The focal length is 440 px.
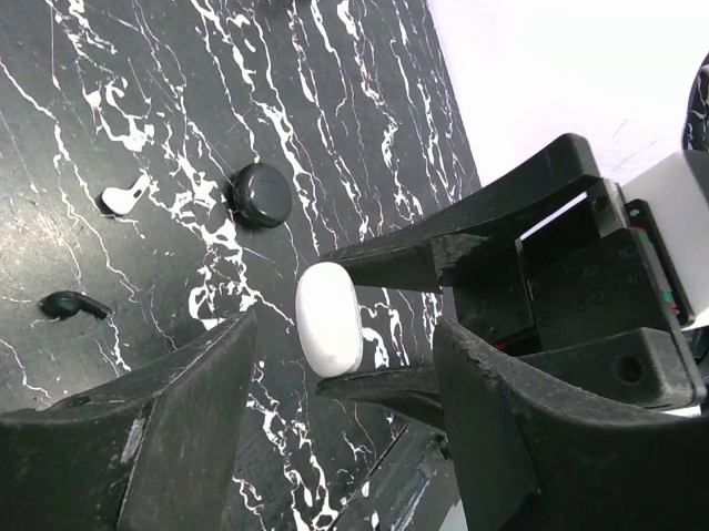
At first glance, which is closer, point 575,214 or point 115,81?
point 575,214

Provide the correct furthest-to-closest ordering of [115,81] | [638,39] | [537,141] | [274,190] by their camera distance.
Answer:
1. [537,141]
2. [638,39]
3. [274,190]
4. [115,81]

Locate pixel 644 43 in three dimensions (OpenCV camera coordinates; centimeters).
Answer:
(36.6, -28.0, 55.1)

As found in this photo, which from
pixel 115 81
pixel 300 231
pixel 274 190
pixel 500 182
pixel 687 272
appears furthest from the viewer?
pixel 300 231

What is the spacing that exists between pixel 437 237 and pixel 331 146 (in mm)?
253

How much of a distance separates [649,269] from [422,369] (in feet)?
0.276

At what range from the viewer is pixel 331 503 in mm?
343

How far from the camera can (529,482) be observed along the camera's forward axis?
7.1cm

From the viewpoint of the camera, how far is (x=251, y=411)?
0.298m

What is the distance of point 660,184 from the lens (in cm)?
16.0

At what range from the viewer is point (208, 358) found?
96 mm

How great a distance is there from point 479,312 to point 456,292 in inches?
0.82

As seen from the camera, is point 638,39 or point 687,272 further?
point 638,39

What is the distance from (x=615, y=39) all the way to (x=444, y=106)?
0.747 ft

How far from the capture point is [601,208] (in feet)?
0.555

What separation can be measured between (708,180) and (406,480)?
373mm

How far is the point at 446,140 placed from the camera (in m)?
0.618

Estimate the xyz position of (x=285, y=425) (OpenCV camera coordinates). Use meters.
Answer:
(-0.051, 0.119, 0.321)

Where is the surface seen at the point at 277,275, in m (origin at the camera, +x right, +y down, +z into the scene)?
(-0.059, 0.008, 0.337)

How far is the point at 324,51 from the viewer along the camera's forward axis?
1.401ft

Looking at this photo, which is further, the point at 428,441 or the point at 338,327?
the point at 428,441

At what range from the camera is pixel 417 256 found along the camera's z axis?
19.9 centimetres
